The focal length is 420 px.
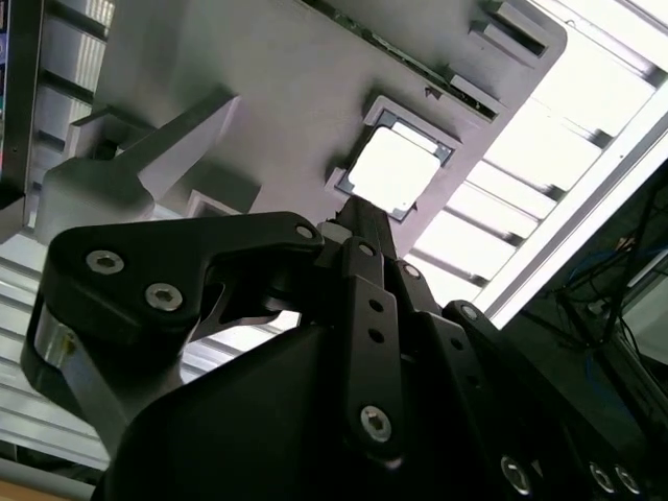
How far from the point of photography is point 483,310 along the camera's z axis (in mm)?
316

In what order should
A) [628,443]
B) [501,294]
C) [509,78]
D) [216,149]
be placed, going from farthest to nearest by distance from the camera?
[628,443], [501,294], [216,149], [509,78]

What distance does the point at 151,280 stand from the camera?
75 mm

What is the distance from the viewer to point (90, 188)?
0.394ft

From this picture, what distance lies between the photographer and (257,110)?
240mm

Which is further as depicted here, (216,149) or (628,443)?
(628,443)

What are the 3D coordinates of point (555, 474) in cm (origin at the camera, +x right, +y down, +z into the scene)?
(4.3, 4.4, 7.9)

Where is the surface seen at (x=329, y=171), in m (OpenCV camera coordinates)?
(-0.002, -0.048, 0.258)

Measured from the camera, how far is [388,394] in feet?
0.229

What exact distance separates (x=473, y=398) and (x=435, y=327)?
0.073 ft

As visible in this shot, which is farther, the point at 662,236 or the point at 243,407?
the point at 662,236

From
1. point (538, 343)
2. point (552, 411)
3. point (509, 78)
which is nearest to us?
point (552, 411)

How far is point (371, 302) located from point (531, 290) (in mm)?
252

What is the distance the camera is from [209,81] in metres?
0.234

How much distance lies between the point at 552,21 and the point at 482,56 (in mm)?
35

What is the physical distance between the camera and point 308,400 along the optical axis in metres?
0.070

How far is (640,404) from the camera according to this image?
86.7 cm

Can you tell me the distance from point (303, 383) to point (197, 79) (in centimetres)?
21.3

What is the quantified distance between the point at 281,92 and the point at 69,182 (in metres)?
0.143

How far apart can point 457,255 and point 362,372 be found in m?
0.237

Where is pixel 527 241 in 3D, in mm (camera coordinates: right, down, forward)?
(135, -5, 284)

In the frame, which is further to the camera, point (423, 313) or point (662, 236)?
point (662, 236)

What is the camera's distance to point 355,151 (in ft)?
0.821
